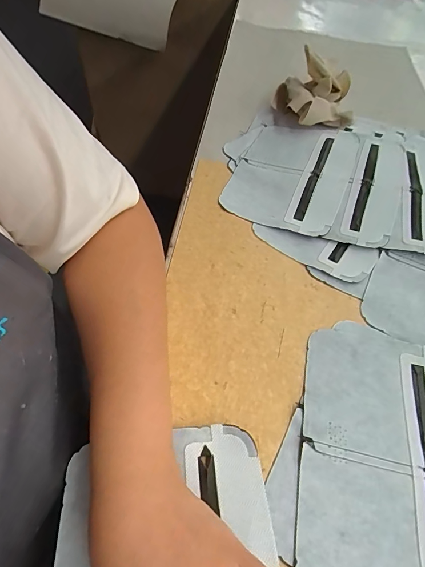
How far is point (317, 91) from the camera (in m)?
0.48
